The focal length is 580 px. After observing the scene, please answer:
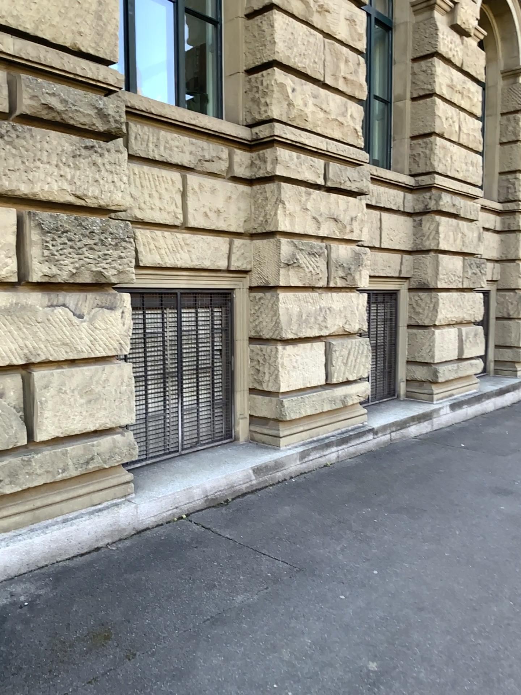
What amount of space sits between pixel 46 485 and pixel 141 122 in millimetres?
2833

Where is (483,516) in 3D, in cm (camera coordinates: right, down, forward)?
(174, 137, 448)

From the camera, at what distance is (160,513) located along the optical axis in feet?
13.7

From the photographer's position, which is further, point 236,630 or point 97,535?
point 97,535

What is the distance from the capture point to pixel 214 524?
14.0 feet

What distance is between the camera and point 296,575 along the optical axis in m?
3.53

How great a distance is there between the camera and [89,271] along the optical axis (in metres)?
3.81

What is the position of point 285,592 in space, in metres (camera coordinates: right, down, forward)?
(0.15, 1.46, 3.33)

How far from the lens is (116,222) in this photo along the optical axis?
402 centimetres

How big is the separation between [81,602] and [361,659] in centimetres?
153

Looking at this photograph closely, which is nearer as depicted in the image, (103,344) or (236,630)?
(236,630)

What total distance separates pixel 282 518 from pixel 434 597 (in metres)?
1.39

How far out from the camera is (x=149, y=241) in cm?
462

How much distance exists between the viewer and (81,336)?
12.6ft

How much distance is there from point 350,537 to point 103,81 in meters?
3.58

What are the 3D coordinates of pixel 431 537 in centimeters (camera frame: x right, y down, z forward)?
(123, 141, 409)

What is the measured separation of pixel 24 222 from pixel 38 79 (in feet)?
2.96

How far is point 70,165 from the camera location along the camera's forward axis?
12.2ft

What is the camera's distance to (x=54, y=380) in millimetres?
3727

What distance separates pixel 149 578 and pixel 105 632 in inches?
22.1
